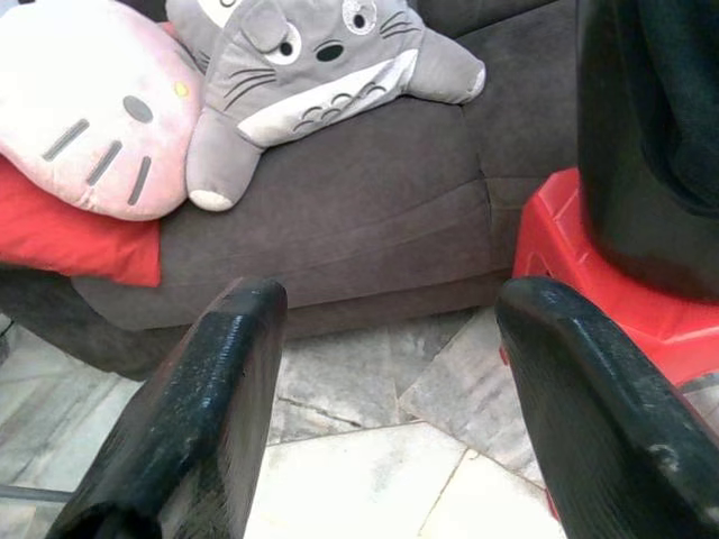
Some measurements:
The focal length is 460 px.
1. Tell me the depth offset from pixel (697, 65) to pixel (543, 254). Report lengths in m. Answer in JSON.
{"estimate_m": 0.322}
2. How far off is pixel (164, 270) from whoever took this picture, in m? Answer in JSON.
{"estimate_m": 0.694}
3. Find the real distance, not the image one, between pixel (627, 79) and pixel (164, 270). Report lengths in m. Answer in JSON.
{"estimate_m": 0.642}
